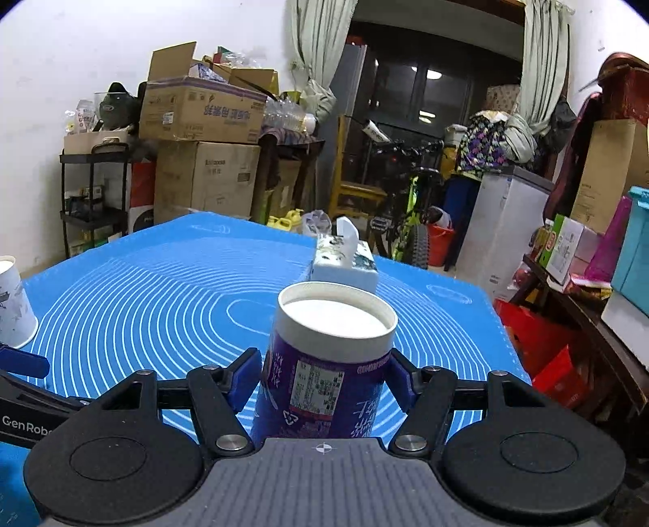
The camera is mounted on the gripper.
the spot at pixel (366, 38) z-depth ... 2.46 m
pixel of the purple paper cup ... (325, 377)
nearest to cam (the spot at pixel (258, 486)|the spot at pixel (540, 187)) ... The spot at pixel (258, 486)
